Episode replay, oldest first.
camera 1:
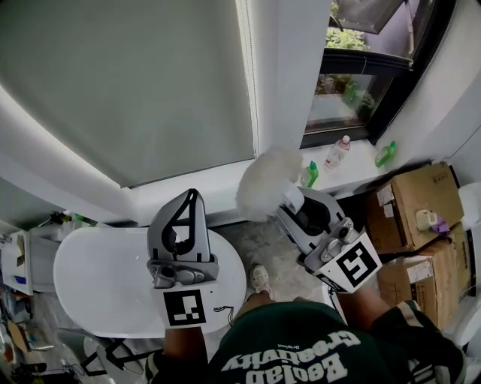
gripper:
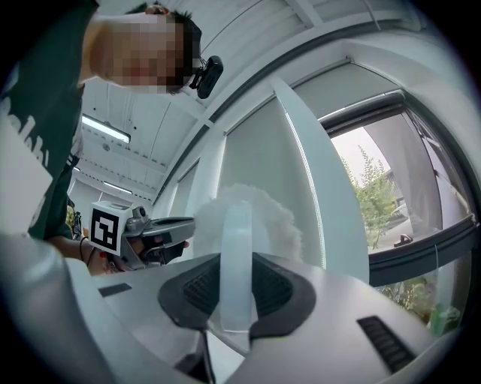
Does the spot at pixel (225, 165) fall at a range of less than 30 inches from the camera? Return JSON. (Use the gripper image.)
{"value": false}

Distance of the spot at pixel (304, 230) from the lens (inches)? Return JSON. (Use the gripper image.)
{"value_in": 15.8}

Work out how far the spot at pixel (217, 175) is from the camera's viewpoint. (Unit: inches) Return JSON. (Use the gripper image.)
{"value_in": 43.5}

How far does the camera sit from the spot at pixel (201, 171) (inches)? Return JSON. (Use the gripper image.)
{"value_in": 40.6}

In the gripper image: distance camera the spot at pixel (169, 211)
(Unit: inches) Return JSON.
{"value_in": 89.8}

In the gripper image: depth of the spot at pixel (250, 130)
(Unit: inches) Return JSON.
{"value_in": 39.1}

